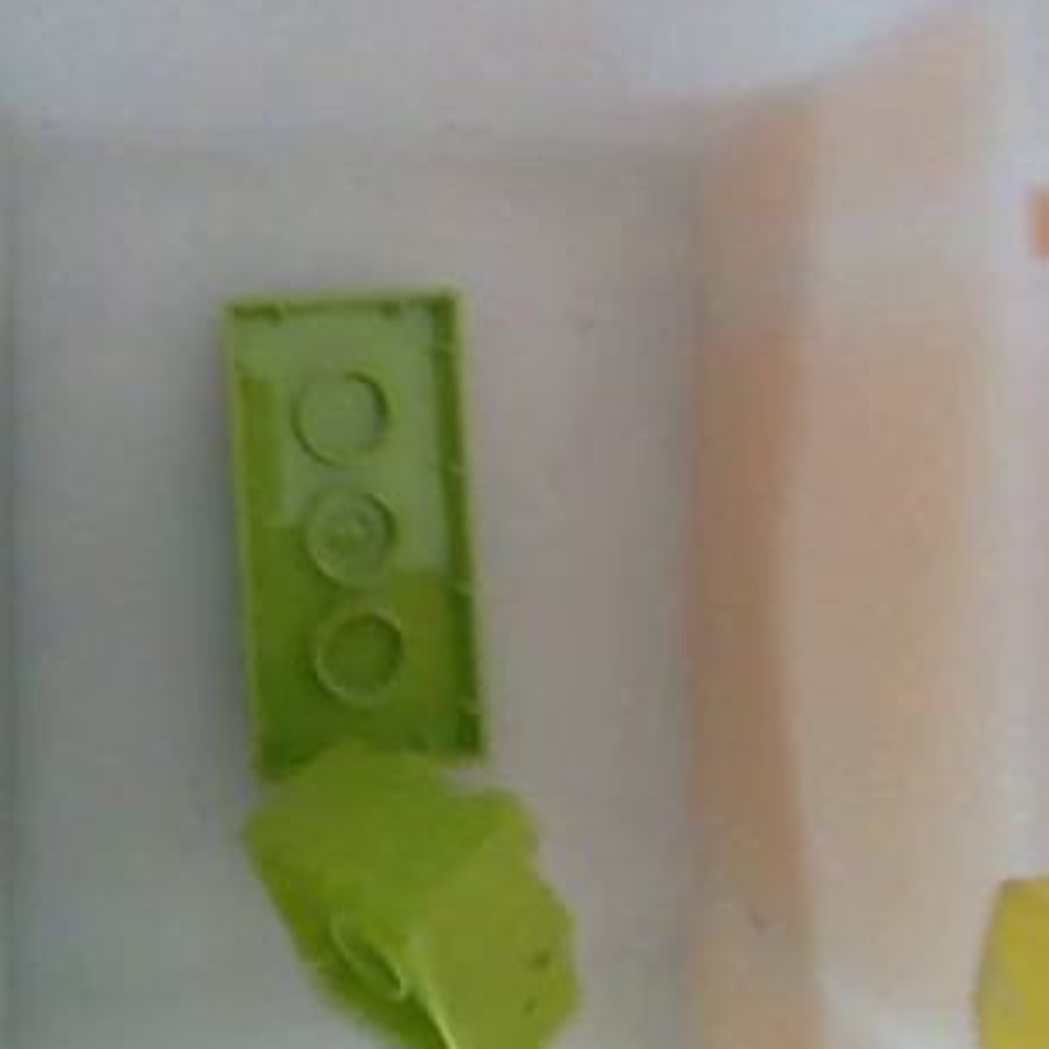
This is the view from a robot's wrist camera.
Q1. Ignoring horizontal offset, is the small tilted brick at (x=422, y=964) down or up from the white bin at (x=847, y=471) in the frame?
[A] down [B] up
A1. A

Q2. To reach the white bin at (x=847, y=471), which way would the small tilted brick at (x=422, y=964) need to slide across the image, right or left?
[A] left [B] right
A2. B

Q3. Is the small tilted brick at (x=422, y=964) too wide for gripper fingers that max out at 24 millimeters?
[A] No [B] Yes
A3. B

